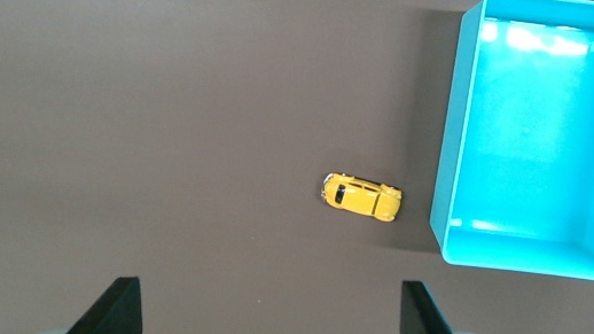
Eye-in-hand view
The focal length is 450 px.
how much left or right till im lined up with the car at (361,196)
Answer in millimetres.
=> right: 92 mm
After a 700 mm push forward along its pointing axis, is the end effector still shy of the car at (361,196)? (yes/no)
=> no
